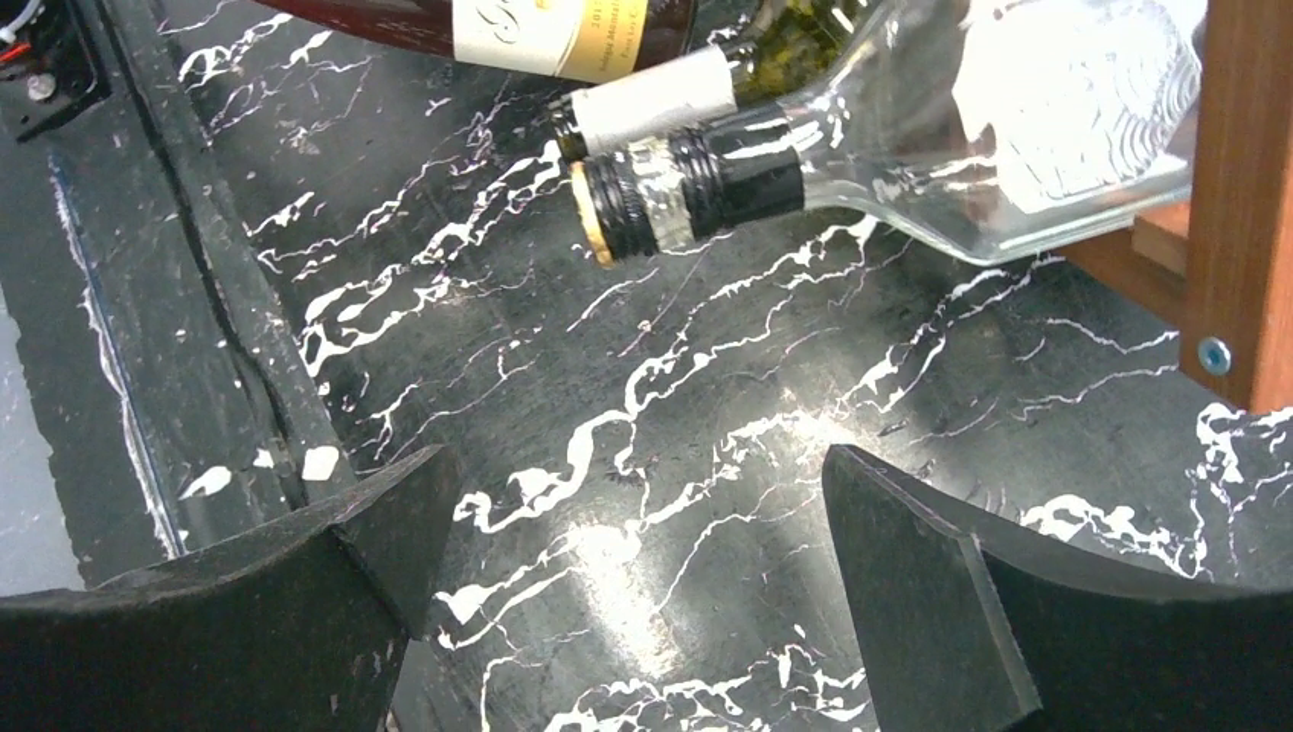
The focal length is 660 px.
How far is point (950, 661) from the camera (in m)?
0.09
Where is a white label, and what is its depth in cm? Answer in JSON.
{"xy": [676, 95], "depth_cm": 24.1}
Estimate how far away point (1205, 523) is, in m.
0.26
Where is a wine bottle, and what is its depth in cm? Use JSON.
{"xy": [734, 75], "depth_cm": 23.8}
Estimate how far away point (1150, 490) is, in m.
0.26
